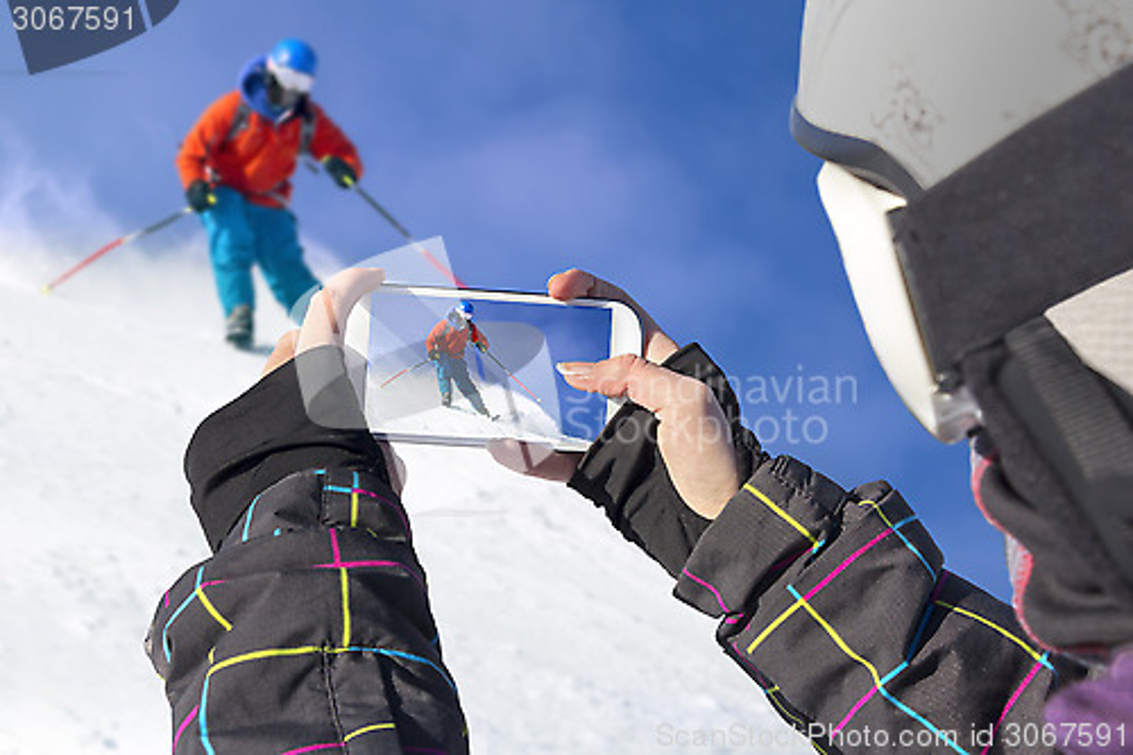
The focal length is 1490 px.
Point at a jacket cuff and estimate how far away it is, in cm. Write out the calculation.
Location: (646, 474)
Edges: (626, 538), (703, 352)
Apparent size = √((703 - 626)² + (538 - 352)²) = 201 px
Actual size ≈ 8.7 cm
Depth = focal length · actual size / apparent size = 1490 · 8.7 / 201 = 64.5 cm
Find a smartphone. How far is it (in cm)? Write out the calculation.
Location: (483, 363)
Edges: (347, 345), (640, 352)
Apparent size = √((640 - 347)² + (352 - 345)²) = 293 px
Actual size ≈ 13.9 cm
Depth = focal length · actual size / apparent size = 1490 · 13.9 / 293 = 70.7 cm
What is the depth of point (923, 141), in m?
0.44
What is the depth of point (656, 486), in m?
0.64
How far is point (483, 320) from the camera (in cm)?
72.0
